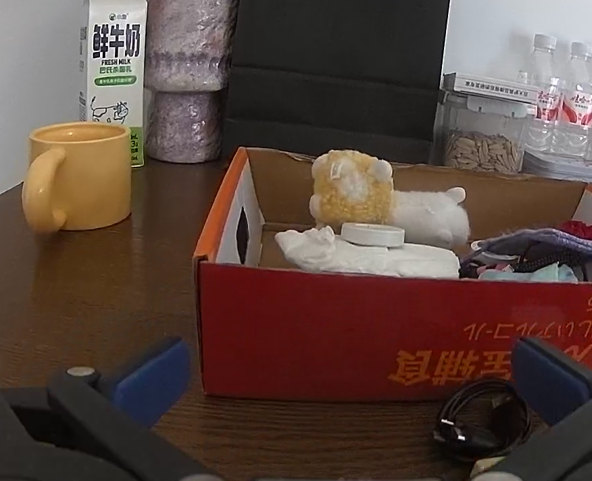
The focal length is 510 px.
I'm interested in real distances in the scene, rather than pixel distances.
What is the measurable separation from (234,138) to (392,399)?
0.448 metres

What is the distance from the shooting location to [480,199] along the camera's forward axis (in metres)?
0.426

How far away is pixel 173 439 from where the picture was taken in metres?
0.201

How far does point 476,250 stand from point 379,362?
7.02 inches

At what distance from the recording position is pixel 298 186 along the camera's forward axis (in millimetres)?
419

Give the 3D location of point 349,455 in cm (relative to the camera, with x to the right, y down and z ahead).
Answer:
(2.1, 9.2, 20.0)

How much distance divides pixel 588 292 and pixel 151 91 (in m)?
0.572

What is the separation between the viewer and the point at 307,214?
42.8 centimetres

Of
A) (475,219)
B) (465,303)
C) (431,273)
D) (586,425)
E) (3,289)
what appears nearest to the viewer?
(586,425)

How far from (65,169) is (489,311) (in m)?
0.327

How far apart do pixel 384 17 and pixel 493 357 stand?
1.482 ft

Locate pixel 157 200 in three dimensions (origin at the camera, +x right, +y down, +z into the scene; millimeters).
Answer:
(-138, -38, 488)

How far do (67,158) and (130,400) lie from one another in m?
0.320

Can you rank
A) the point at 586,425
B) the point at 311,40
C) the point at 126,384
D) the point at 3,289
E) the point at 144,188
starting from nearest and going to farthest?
the point at 586,425 → the point at 126,384 → the point at 3,289 → the point at 144,188 → the point at 311,40

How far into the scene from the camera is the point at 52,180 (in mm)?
346

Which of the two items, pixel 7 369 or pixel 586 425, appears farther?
pixel 7 369

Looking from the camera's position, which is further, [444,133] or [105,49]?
[444,133]

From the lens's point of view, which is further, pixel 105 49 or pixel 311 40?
pixel 311 40

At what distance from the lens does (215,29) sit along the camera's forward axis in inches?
22.35

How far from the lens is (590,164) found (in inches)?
22.82

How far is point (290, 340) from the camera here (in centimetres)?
21.4

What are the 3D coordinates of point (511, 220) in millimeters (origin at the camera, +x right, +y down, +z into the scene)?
(197, -17, 434)

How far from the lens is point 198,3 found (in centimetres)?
54.4
